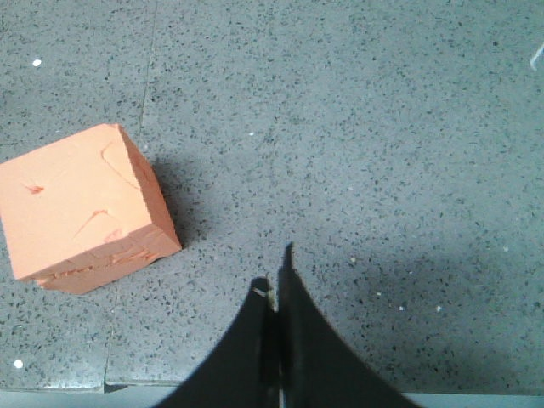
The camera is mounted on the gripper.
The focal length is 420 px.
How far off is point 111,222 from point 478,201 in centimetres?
20.6
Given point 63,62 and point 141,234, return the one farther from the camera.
point 63,62
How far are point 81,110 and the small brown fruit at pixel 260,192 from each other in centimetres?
no small brown fruit visible
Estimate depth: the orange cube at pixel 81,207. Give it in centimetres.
19.5
